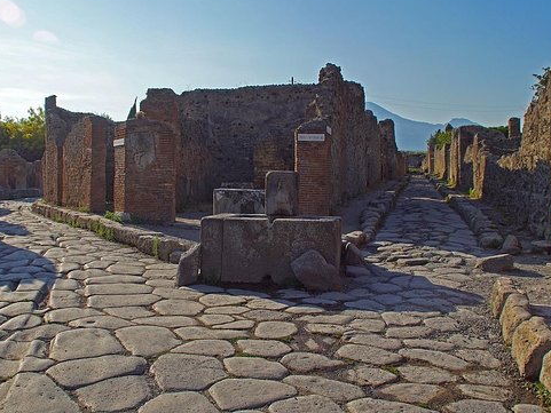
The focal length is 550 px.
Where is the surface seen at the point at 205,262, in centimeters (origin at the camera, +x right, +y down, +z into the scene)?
(-75, 60, 592)

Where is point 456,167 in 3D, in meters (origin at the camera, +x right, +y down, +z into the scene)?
(8.92, -1.94, 27.88)

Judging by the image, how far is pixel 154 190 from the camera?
425 inches

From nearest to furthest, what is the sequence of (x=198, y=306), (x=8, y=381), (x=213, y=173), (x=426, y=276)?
(x=8, y=381)
(x=198, y=306)
(x=426, y=276)
(x=213, y=173)

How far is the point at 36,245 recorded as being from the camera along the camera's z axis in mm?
8745

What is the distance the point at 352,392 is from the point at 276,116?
17.3m

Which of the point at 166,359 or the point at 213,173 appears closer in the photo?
the point at 166,359

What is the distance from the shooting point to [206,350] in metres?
3.64

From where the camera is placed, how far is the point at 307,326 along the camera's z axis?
428 centimetres

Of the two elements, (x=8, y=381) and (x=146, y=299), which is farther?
(x=146, y=299)

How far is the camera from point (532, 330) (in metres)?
3.46

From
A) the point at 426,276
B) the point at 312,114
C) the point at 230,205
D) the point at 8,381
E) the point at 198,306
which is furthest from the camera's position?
the point at 312,114

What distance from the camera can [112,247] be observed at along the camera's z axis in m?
8.52

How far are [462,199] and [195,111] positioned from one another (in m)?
9.98

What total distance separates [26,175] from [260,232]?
29.7 meters

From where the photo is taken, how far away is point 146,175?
10769mm

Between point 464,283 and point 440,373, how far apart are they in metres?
2.92

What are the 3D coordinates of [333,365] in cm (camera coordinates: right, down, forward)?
(35, 97, 344)

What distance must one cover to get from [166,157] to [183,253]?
471 centimetres

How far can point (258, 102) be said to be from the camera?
20075 millimetres

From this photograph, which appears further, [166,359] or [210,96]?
[210,96]

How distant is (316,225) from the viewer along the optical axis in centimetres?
578

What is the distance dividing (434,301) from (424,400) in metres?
2.40
